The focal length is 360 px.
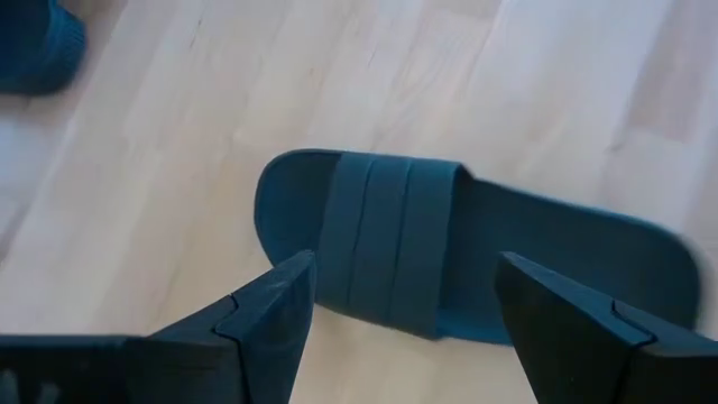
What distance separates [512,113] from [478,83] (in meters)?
0.030

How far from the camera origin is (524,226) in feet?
0.696

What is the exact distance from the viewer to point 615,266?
8.12 inches

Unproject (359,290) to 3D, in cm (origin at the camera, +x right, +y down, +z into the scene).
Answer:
(-0.1, 4.4, 18.9)

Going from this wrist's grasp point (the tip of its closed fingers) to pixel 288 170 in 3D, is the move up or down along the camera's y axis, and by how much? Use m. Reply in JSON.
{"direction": "up", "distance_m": 0.042}

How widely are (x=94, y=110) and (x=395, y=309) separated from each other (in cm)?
28.4

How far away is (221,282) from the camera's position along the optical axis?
0.253 metres

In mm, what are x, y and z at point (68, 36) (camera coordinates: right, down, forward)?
(-228, -132, 280)

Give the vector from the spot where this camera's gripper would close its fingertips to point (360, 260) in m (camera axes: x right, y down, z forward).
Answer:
(-0.011, 0.009, 0.079)

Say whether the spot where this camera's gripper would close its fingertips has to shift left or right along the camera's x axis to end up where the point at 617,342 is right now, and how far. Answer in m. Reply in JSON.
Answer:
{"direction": "right", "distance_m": 0.031}

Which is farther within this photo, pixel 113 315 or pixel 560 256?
pixel 113 315

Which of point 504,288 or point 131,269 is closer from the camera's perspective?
point 504,288

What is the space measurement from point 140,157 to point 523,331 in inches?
11.45

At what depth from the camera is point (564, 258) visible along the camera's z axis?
209 millimetres

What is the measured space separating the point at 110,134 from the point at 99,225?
7.2 centimetres

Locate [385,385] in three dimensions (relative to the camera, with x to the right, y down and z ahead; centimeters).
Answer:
(1.5, 11.3, 22.8)

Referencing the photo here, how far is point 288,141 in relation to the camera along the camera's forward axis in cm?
25.9

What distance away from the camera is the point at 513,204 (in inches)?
8.39

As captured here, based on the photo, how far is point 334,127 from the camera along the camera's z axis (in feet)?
0.836

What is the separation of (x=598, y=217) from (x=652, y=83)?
0.313 ft

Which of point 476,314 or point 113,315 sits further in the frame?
point 113,315

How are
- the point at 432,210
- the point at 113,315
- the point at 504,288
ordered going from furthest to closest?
the point at 113,315 > the point at 432,210 > the point at 504,288

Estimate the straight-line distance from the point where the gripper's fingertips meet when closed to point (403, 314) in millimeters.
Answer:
83

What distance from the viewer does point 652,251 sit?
207 millimetres

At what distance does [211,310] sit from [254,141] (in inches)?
8.37

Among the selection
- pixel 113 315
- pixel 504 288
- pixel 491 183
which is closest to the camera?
pixel 504 288

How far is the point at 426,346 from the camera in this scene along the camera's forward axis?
0.748 ft
